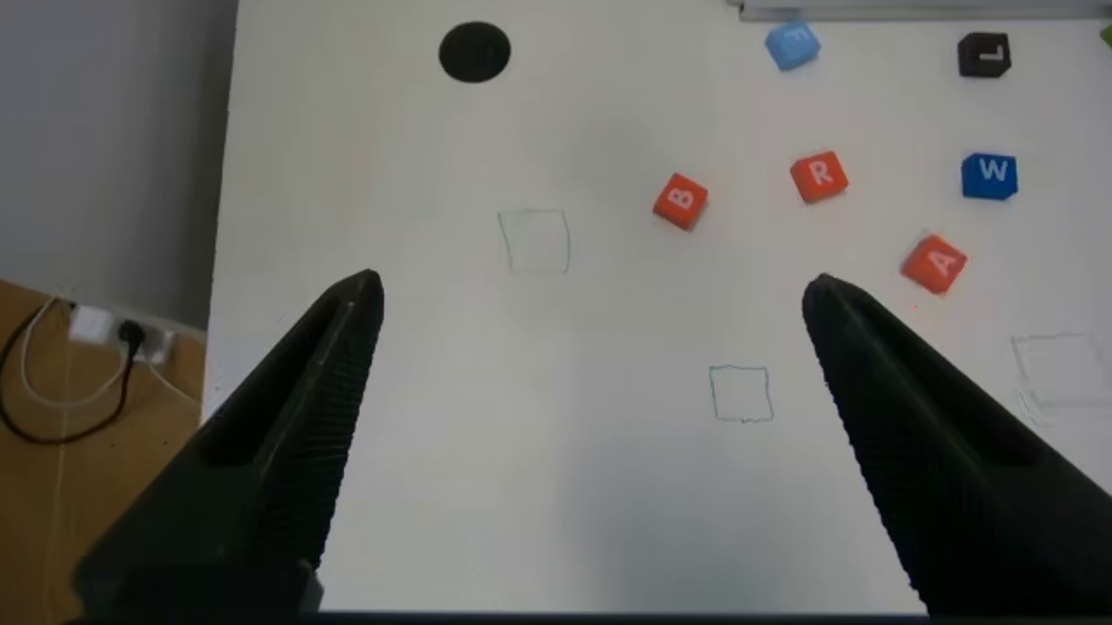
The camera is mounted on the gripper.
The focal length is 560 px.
For the block at (681,202), the width is 3.1 cm.
Looking through the camera, the block at (681,202) is about 40.7 cm away.
